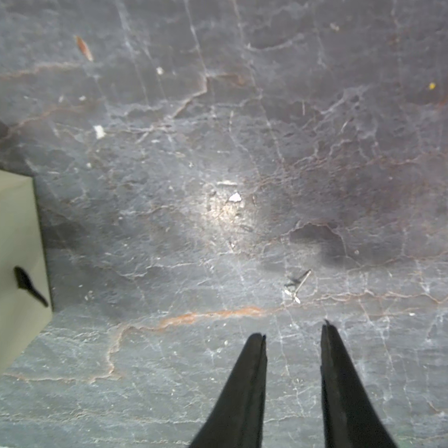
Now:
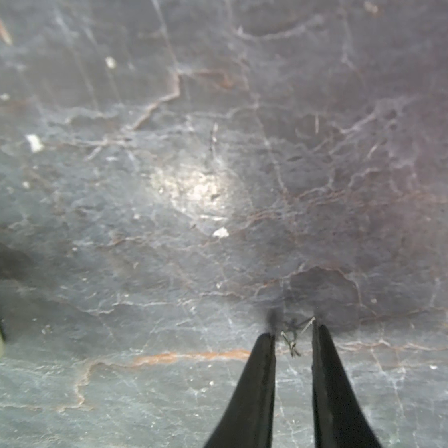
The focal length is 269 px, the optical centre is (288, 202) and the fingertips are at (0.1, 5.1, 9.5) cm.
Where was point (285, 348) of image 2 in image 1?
[288, 302]
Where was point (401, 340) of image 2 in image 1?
[383, 289]
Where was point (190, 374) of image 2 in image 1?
[208, 334]
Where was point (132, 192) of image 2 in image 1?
[168, 167]
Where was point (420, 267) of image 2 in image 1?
[389, 220]
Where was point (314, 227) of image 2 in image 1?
[305, 189]
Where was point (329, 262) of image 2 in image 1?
[319, 219]
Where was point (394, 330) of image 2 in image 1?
[375, 279]
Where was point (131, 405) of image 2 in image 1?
[154, 371]
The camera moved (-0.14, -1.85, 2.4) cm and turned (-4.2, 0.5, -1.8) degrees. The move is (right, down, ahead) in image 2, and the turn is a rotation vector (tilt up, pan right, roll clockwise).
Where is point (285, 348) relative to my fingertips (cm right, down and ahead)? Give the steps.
Same point in image 1: (288, 302)
Lens distortion: small
Corrected for the turn = (288, 302) rotated by (4.2, -0.5, 1.8) degrees = (283, 280)
Parallax in y = 280 - 348 = -68 px
Pixels from centre = 280 - 202 = 78 px
Depth = (focal length * move down - pixels from centre * move ahead) / parallax = (269 * (-1.85) - 78 * 2.4) / (-68) = (-497.65 - 187.2) / (-68) = -684.85 / (-68) = 10.1 cm
Right of the camera ~ -0.1 cm
Down from the camera ~ 5.1 cm
From the fingertips = (right, down, depth) - fingertips = (-0.1, 5.1, 10.1) - (0.1, 5.1, 9.5) = (-0.2, 0.0, 0.6) cm
Between the fingers? maybe
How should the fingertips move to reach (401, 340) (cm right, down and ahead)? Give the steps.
Same point in image 1: (383, 289)
Lens distortion: small
Corrected for the turn = (383, 289) rotated by (4.2, -0.5, 1.8) degrees = (376, 270)
Parallax in y = 270 - 340 = -70 px
Pixels from centre = 270 - 202 = 68 px
Depth = (focal length * move down - pixels from centre * move ahead) / parallax = (269 * (-1.85) - 68 * 2.4) / (-70) = (-497.65 - 163.2) / (-70) = -660.85 / (-70) = 9.4 cm
Right of the camera ~ 4.0 cm
Down from the camera ~ 4.5 cm
From the fingertips = (right, down, depth) - fingertips = (4.0, 4.5, 9.4) - (0.1, 5.1, 9.5) = (3.9, -0.6, -0.1) cm
Between the fingers? maybe
